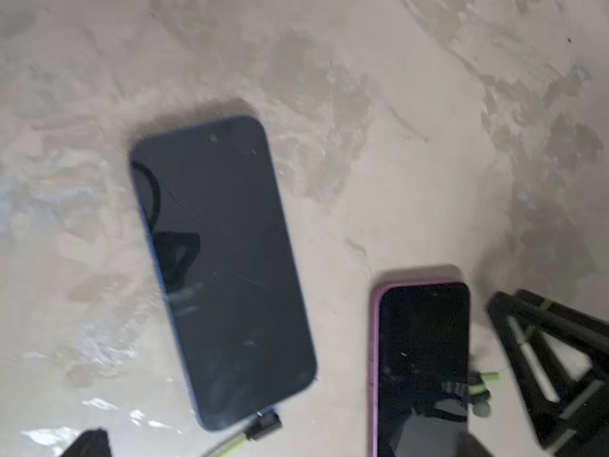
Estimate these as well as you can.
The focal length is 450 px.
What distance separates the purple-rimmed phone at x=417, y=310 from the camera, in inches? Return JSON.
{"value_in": 10.8}
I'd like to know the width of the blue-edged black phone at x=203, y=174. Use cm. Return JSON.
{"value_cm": 6.9}
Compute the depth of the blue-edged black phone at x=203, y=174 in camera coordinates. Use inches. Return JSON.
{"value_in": 8.8}
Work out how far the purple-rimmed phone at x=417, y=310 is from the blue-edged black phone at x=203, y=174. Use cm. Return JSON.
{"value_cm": 15.2}
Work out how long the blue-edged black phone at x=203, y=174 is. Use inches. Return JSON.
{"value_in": 5.6}
